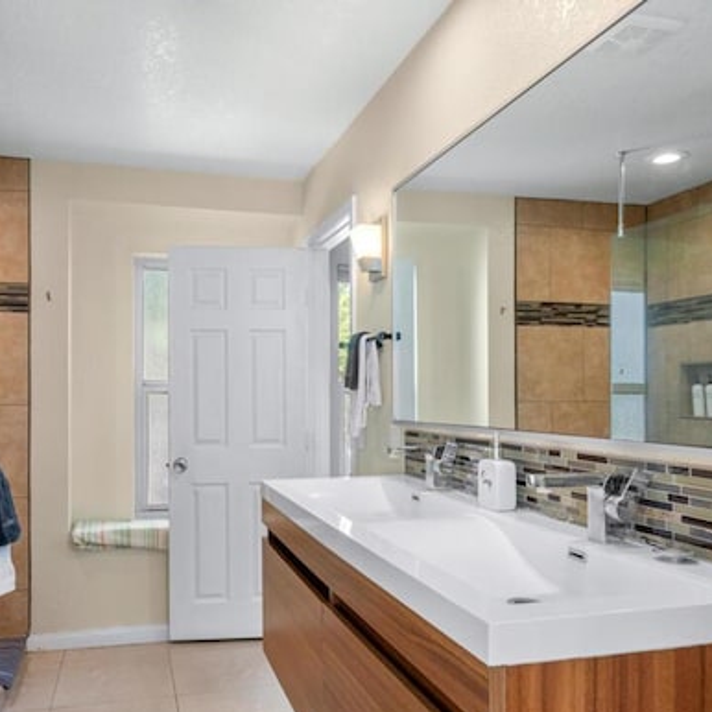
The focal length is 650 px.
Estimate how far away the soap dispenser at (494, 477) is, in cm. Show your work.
Edge pixels: (497, 433), (496, 511)
True span ≈ 20.6 cm
Span in pixels = √((497 − 496)² + (511 − 433)²) = 78 px
Distance from the camera = focal length × true span / span in pixels = 650 × 20.6 / 78 = 171.7 cm
